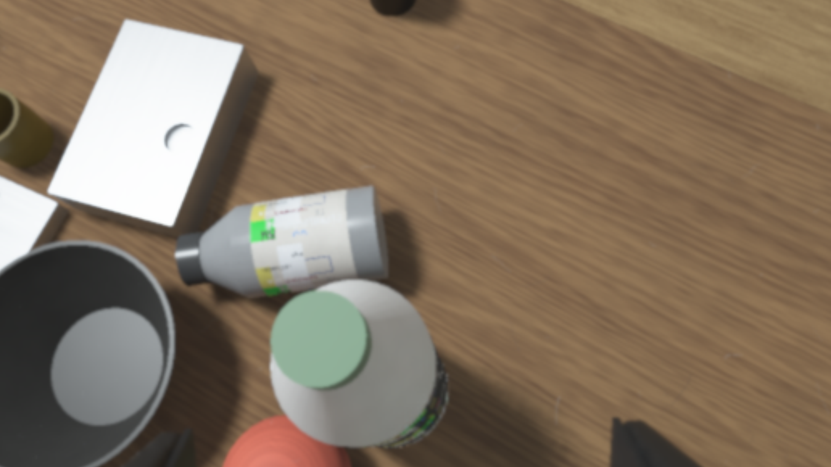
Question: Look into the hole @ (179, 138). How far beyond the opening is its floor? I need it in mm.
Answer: 6 mm.

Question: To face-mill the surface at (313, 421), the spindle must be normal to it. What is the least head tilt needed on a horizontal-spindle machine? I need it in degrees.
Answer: 25°.

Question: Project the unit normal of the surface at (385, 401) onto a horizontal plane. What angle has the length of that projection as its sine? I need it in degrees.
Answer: 65°.

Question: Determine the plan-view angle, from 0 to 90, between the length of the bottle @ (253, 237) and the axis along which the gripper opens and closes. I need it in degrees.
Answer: 6°.

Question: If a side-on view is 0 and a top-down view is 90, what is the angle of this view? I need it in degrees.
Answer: 73°.

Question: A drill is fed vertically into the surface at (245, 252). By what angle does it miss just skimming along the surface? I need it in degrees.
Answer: 73°.

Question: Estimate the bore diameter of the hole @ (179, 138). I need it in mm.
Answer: 21 mm.

